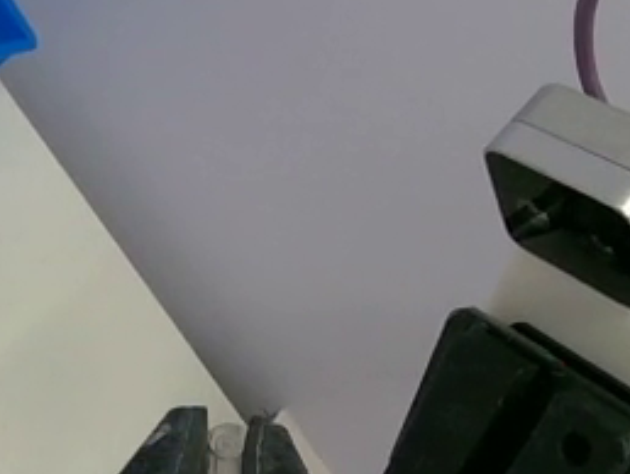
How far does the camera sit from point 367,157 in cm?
76.5

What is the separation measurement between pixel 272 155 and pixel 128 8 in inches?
6.31

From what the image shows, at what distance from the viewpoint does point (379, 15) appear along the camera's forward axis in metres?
0.73

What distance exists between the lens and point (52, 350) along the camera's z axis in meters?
0.66

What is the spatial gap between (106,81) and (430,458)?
0.62m

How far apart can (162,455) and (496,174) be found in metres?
0.13

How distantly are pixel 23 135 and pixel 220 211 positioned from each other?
6.70 inches

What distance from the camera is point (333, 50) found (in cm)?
74.3

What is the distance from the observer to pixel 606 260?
0.718ft

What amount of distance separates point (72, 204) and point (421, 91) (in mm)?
288

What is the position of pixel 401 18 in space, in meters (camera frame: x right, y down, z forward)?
(0.062, -0.158, 0.724)

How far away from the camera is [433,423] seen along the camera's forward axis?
23.0cm

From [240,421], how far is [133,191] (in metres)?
0.22

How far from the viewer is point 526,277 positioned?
245 mm

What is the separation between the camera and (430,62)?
730 mm

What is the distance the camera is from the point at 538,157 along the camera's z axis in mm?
214

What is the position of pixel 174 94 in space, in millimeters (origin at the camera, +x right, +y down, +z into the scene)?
(-113, -113, 780)

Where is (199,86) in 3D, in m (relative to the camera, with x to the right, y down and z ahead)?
(-0.093, -0.118, 0.774)
